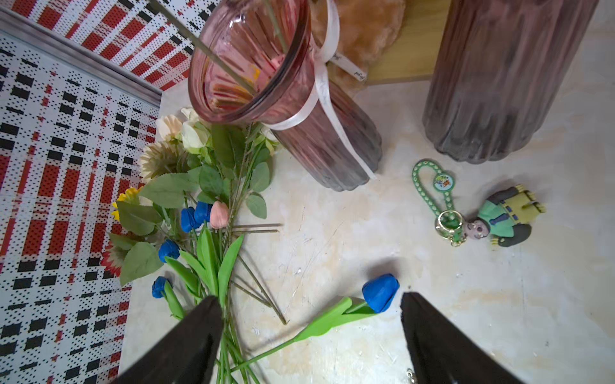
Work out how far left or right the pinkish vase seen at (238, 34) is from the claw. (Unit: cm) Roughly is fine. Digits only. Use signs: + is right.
-6
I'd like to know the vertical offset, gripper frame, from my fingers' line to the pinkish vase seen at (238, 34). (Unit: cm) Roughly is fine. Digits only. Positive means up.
11
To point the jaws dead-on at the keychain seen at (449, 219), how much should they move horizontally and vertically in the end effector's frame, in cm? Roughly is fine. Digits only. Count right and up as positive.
[15, -5]
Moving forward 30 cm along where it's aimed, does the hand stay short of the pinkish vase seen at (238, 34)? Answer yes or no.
No
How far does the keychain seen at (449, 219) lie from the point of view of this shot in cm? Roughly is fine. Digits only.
24
